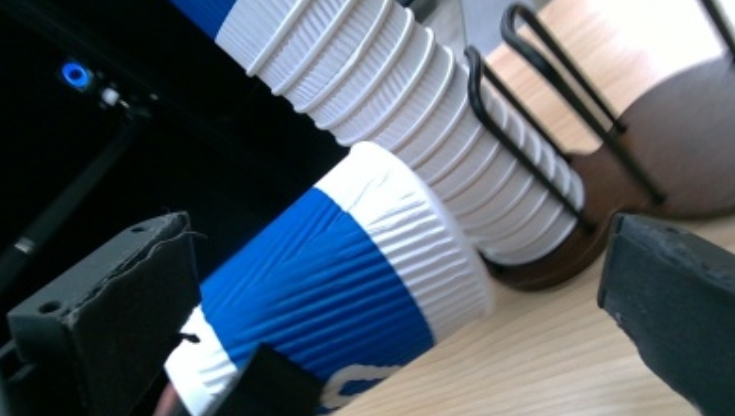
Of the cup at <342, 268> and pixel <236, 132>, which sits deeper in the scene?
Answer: pixel <236, 132>
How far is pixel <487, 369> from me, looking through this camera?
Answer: 26.2 cm
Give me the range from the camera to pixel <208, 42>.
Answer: 127.8 cm
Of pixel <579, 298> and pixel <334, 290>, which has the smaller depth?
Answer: pixel <334, 290>
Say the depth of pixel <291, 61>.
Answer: 18.6 cm
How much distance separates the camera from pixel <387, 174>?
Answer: 12.7 cm
